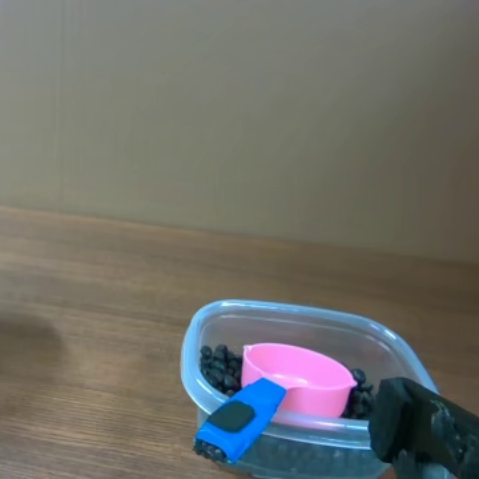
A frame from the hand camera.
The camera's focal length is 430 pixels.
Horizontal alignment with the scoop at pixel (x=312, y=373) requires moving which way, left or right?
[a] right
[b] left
a
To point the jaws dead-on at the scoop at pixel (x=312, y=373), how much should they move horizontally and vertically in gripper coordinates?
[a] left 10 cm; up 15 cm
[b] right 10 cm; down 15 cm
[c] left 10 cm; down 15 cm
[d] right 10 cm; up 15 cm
b
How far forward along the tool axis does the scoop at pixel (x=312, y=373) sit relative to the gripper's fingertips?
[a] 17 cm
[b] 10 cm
a
